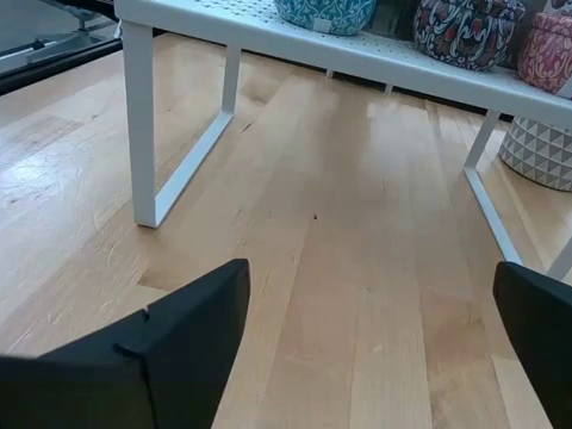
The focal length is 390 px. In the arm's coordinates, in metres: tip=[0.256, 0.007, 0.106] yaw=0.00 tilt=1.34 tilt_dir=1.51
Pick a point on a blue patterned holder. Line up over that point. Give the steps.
Blue patterned holder: at (324, 22)
Going straight down, the gripper lands: below the picture
Offset right in the picture ≈ -0.027 m
Offset up in the picture ≈ 0.155 m
Picture right, in the arm's axes = (cos(yaw), sin(yaw)) = (cos(0.00), sin(0.00)) = (1.000, 0.000)
Picture up, in the arm's axes = (-sin(yaw), cos(yaw)) = (0.000, 1.000)
Move = offset right * picture right + offset up * picture up = -0.027 * (1.000, 0.000) + 0.155 * (0.000, 1.000) = (-0.027, 0.155) m
Target = tip + move = (0.256, 0.007) + (-0.027, 0.155) = (0.229, 0.162) m
Distance to move = sqrt((-0.027)^2 + 0.155^2) = 0.157 m
Lined up to begin with (within 0.02 m)? 0.157 >= 0.02, so no
